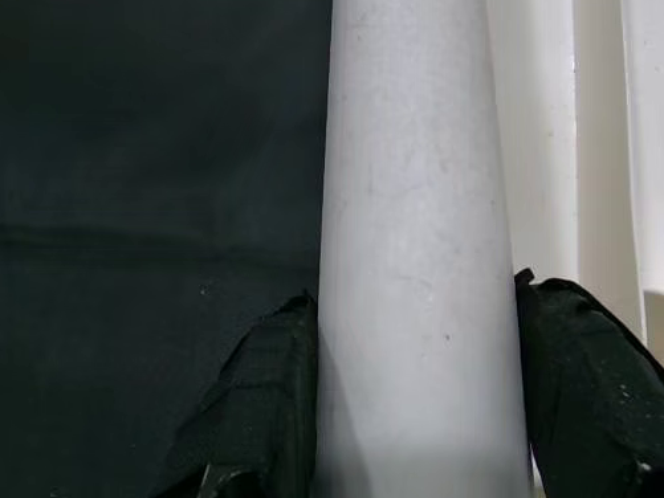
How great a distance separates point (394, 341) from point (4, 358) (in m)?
0.124

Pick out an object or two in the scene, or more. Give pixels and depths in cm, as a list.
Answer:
- loose white leg [420, 199]: 9.3 cm

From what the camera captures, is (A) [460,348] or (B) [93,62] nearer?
(A) [460,348]

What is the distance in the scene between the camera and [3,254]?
0.169 metres

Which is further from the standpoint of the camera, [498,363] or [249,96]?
[249,96]

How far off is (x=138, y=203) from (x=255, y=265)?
0.044m

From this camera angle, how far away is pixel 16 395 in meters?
0.151

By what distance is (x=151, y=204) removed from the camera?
175 mm

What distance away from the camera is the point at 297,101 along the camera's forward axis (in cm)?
19.2

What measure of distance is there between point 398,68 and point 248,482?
79 millimetres

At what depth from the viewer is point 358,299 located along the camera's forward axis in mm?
90

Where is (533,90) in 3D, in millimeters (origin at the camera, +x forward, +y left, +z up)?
(162, -63, 49)

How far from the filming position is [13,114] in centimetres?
19.0

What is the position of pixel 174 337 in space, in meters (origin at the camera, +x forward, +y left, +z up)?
(0.157, 0.045, -0.025)

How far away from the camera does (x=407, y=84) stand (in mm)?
103

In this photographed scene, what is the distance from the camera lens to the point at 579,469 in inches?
2.64
